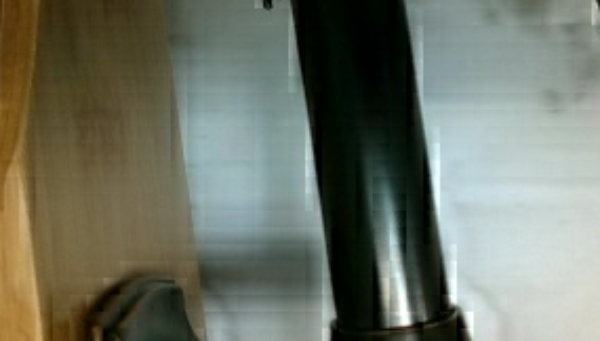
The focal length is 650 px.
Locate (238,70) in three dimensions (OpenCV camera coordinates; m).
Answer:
(-0.020, -0.032, 0.208)

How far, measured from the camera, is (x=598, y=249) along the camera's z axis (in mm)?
201

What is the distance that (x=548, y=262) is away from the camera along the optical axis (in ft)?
0.66

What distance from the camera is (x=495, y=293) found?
0.668ft

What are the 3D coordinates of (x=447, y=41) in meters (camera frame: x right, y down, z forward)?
(0.047, -0.041, 0.204)

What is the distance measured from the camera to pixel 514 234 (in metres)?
0.20

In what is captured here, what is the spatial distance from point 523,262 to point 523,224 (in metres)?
0.01

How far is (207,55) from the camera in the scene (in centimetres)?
20.9

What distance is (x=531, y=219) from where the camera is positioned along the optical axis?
0.20 m

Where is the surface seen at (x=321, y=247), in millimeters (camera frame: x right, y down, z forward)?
(7, 24, 207)

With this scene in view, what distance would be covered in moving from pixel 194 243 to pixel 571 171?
0.393ft

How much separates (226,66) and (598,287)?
0.442ft

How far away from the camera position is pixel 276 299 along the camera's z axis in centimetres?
20.8

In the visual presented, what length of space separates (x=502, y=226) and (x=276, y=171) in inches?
2.85

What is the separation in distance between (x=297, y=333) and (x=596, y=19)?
13.5 centimetres

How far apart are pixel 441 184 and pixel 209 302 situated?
0.08m

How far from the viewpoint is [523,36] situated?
0.20 meters

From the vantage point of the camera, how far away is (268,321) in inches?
8.20
